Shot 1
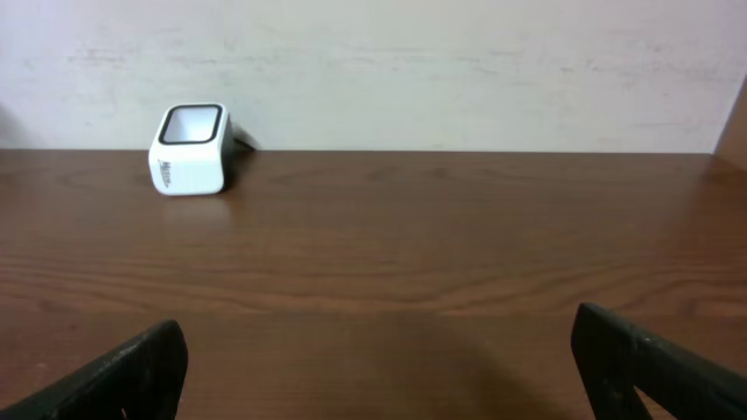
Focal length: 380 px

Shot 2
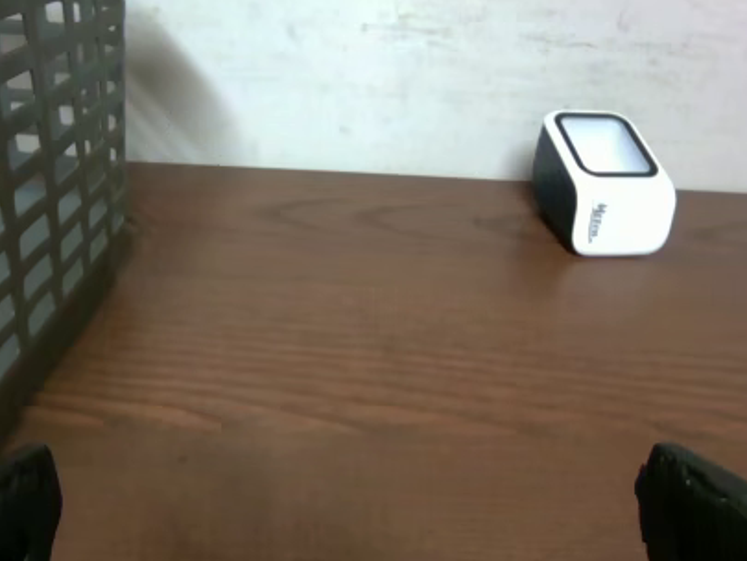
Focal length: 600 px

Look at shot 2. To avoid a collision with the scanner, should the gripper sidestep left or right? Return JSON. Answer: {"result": "left"}
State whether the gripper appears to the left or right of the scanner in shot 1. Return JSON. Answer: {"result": "right"}
